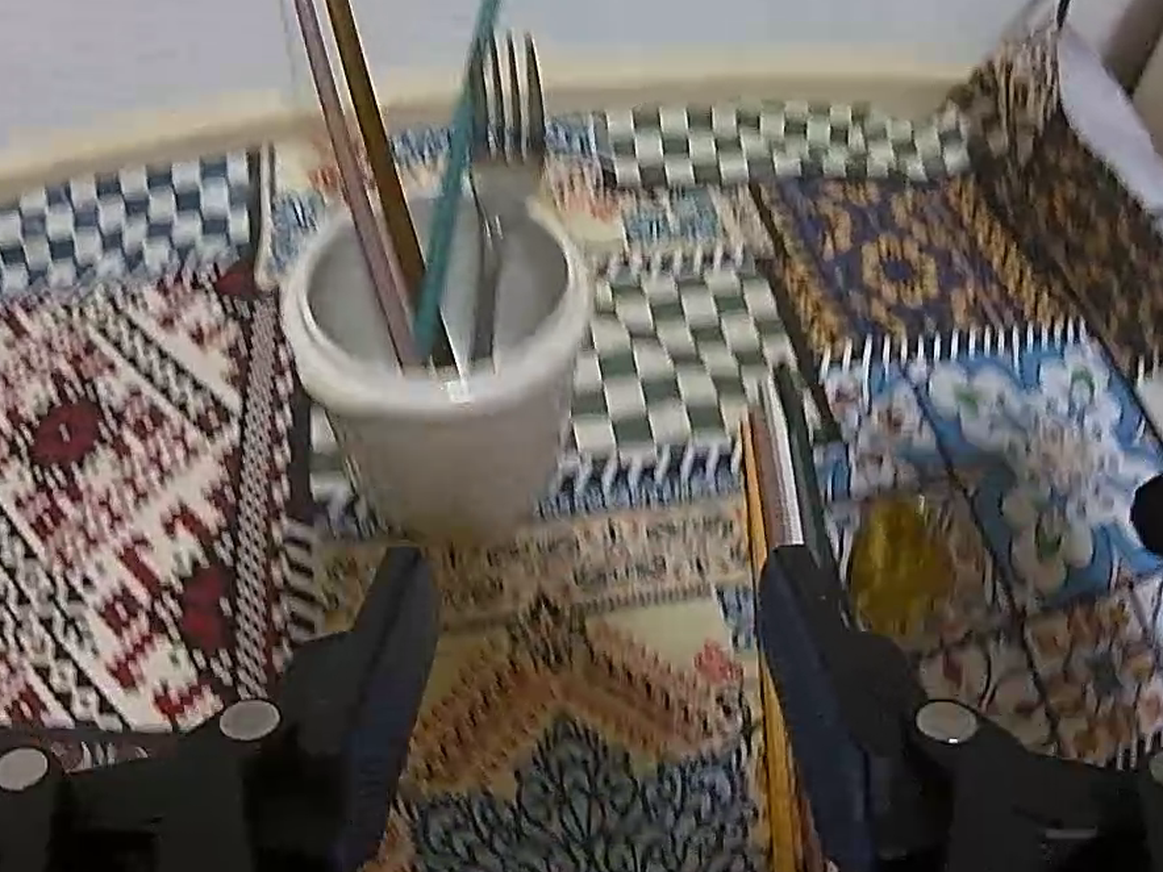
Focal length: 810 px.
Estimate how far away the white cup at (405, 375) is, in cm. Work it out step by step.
Physical span ≈ 7.6 cm
Edge pixels: (298, 375), (572, 377)
Span in pixels = sqrt((572 - 298)^2 + (377 - 375)^2) = 274 px
Depth = focal length * physical span / span in pixels = 810 * 7.6 / 274 = 22.5 cm
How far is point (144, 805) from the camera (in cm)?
6.6
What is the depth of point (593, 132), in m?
0.41
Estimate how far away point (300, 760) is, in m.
0.07
